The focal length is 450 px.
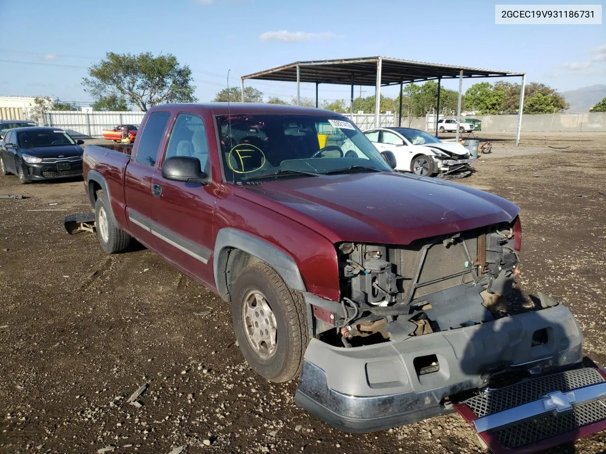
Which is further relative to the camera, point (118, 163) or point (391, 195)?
point (118, 163)

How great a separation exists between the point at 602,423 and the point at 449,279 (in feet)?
3.65

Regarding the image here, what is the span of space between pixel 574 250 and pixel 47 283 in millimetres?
6664

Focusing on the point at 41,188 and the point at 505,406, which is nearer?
the point at 505,406

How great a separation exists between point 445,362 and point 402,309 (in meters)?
0.36

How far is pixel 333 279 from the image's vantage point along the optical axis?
7.88ft

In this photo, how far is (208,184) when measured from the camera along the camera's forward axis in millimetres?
3441

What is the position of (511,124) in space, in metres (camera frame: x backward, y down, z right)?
(-52.72, -12.08, 24.52)

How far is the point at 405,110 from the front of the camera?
69938mm

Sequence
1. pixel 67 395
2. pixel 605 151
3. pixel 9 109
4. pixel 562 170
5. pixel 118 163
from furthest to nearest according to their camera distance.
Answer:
pixel 9 109 → pixel 605 151 → pixel 562 170 → pixel 118 163 → pixel 67 395

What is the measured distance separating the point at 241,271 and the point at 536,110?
70338 millimetres

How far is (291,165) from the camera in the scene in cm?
358

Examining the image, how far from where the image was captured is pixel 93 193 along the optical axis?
6.07 meters

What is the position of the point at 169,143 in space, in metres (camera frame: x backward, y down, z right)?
(-4.12, -0.77, -1.23)

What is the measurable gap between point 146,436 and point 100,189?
4158 millimetres

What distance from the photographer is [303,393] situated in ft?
8.12

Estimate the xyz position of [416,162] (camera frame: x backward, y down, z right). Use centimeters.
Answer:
(-1355, -194, 345)

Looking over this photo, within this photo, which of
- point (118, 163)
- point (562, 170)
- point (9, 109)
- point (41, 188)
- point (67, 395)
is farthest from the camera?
point (9, 109)

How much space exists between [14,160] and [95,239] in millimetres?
8035

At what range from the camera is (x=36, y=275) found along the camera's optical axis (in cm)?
528

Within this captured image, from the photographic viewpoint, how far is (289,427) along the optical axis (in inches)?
106

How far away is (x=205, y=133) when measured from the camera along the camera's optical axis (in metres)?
3.63
